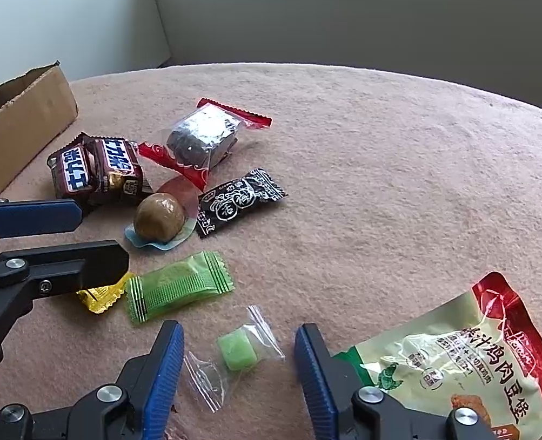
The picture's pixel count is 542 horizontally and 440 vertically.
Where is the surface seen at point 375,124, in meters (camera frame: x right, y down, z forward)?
(0.076, -0.069, 0.224)

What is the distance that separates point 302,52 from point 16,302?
74.9cm

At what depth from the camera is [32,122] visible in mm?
237

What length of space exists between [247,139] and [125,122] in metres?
0.12

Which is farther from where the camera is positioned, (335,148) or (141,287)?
(335,148)

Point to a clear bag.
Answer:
(238,351)

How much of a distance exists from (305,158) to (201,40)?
690 mm

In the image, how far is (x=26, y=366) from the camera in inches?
4.53

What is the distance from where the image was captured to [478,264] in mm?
139

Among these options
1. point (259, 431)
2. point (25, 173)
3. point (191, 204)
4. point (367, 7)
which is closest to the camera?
point (259, 431)

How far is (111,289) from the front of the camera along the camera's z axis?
137 millimetres

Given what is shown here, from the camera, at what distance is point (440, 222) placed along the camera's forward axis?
159 mm

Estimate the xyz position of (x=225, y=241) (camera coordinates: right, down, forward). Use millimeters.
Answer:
(-22, 10, 162)

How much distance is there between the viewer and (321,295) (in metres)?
0.14

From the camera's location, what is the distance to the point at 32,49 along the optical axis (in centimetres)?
39.4

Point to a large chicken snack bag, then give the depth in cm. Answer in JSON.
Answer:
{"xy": [462, 365], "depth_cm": 9.5}

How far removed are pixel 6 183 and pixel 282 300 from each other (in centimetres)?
26.1

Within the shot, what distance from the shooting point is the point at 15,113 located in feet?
0.70

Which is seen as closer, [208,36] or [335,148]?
[335,148]
